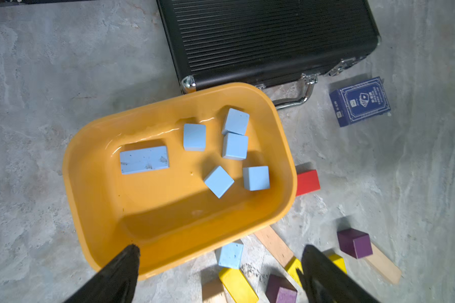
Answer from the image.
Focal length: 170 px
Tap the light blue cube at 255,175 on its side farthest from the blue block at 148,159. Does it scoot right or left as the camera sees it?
left
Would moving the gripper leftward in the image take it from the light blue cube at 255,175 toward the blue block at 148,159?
yes
